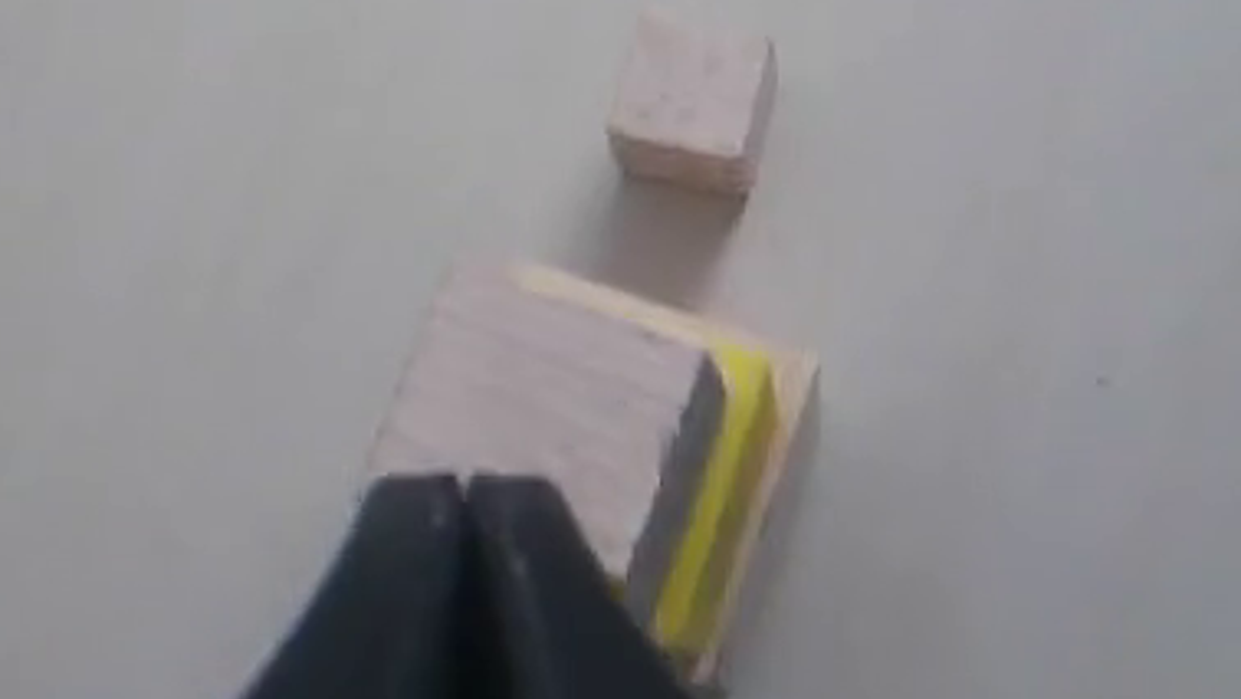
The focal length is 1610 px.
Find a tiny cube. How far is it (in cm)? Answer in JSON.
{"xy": [697, 90], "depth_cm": 44.9}
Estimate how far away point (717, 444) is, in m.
0.32
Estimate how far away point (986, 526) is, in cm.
43.4
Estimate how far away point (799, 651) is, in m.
0.43
